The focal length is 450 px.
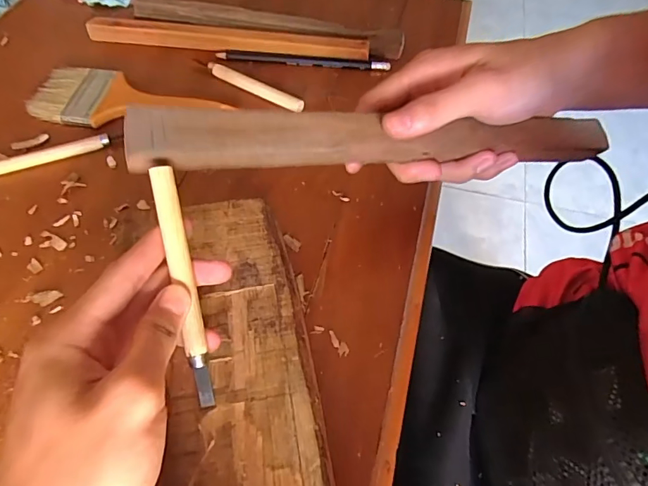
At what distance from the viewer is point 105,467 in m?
0.160

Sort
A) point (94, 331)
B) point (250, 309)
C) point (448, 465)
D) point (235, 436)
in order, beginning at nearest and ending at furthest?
point (94, 331) → point (235, 436) → point (250, 309) → point (448, 465)

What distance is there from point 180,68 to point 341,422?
1.261 feet

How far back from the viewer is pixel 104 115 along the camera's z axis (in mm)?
401

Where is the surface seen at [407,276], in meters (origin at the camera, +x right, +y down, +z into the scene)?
(0.061, 0.024, 0.329)

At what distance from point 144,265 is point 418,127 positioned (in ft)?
0.558

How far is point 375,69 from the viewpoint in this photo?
454mm

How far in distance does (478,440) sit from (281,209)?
0.819ft

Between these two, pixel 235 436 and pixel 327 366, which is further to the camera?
pixel 327 366

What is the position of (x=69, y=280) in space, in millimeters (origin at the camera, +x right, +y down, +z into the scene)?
(-183, 27, 323)

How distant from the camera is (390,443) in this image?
0.892 ft

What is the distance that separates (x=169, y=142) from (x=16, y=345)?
0.604 ft

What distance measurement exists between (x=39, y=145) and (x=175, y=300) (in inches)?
10.59

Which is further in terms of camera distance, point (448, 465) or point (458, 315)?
point (458, 315)

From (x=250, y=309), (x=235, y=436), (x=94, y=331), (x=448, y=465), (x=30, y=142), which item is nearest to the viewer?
(x=94, y=331)

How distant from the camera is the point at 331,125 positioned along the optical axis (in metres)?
0.260

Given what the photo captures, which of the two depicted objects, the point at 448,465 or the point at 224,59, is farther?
the point at 224,59

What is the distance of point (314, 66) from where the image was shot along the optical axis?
0.457 metres

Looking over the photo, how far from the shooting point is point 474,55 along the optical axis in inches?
10.55

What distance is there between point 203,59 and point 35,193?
0.707 feet

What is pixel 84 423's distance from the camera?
0.540 feet

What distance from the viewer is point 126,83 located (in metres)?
0.419

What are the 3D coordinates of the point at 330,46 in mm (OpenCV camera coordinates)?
(7, -198, 452)
